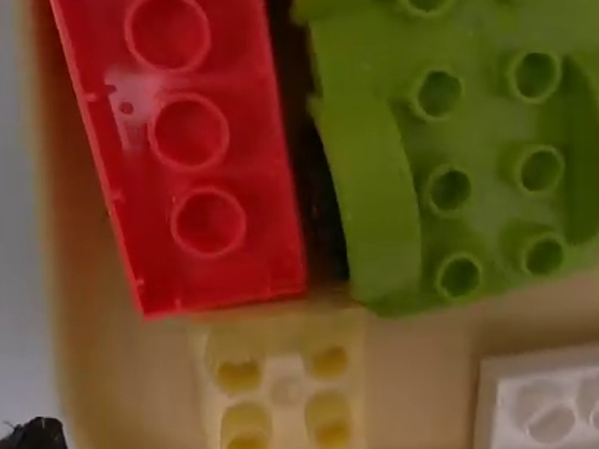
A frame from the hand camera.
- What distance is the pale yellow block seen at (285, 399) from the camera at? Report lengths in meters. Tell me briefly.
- Estimated at 0.111 m.
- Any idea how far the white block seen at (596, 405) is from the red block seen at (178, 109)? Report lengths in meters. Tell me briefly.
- About 0.116 m, straight-line.
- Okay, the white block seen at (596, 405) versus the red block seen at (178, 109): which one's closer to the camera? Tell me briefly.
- It's the red block.
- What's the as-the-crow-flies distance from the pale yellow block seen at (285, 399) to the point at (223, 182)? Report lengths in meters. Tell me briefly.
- Just about 0.044 m.
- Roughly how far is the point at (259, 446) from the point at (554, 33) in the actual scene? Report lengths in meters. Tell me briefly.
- 0.094 m or so.
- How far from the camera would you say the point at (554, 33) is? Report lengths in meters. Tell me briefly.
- I'd estimate 0.094 m.
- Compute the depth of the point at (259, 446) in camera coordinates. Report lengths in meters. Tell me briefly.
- Close to 0.113 m.
